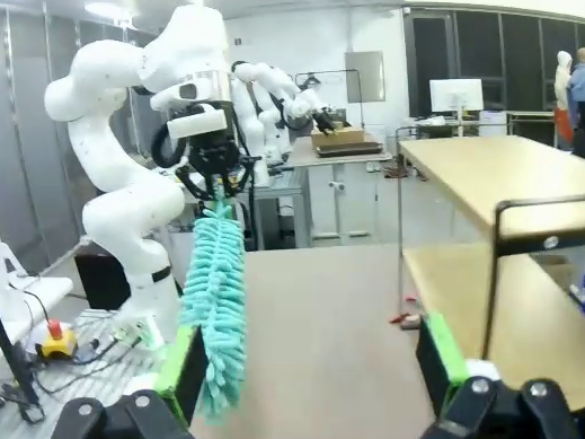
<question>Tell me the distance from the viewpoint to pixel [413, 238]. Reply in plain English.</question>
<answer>Looks like 333 cm.</answer>
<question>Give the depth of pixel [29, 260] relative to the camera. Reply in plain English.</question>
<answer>Estimated at 351 cm.</answer>
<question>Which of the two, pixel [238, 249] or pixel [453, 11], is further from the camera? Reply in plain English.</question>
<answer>Pixel [453, 11] is the farther one.</answer>
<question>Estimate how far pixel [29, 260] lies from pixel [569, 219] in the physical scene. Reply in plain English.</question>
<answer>About 437 cm, straight-line.</answer>
